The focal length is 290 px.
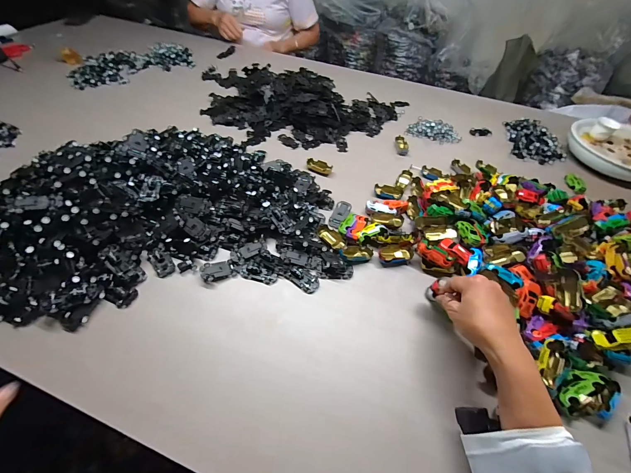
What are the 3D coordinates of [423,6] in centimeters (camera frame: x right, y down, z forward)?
(68.0, -144.8, 182.3)

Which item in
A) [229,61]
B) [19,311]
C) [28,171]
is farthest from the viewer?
[229,61]

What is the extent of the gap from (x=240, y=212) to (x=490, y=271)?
1.444ft

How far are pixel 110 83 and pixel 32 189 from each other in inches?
23.86

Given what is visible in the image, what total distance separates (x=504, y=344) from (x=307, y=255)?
31.1 centimetres

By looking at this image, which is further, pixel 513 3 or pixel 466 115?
pixel 513 3

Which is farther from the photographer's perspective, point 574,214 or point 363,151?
point 363,151

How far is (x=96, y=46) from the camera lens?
1039 mm

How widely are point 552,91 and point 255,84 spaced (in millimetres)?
1968

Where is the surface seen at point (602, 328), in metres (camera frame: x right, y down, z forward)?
(0.417, 0.134, 0.421)

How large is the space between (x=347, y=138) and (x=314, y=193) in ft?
0.819

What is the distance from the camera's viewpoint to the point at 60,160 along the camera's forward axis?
1.660ft

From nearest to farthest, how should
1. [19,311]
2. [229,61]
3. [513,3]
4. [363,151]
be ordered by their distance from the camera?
[19,311] → [363,151] → [229,61] → [513,3]

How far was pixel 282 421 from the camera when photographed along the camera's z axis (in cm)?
37.5

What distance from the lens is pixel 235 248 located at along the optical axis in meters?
0.512

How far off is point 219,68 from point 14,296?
895mm

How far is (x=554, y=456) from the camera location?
270 millimetres

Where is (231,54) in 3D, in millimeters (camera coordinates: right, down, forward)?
(-322, -703, 1116)

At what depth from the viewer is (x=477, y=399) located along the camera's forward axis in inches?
15.53

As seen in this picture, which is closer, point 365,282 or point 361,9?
point 365,282

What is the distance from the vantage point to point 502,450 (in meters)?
0.295

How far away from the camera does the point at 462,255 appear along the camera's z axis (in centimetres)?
51.2

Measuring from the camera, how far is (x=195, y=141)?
0.681 m
